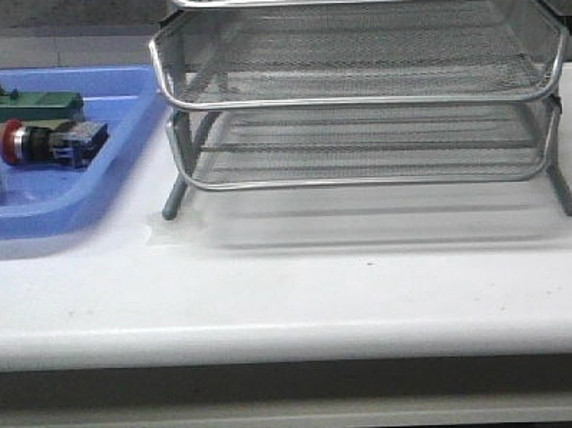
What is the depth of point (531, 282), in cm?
42.4
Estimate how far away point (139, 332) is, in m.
0.389
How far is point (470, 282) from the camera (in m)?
0.426
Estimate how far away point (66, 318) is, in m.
0.400
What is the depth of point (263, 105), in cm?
42.6
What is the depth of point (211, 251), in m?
0.465
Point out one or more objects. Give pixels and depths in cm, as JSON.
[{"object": "red emergency stop button", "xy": [68, 143], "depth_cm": 57.1}, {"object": "blue plastic tray", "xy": [40, 202], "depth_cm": 53.7}, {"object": "bottom silver mesh tray", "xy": [201, 153], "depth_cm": 48.9}]
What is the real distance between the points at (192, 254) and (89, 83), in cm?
36.2
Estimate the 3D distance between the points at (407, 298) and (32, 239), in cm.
26.3
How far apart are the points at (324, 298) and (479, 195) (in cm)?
16.7
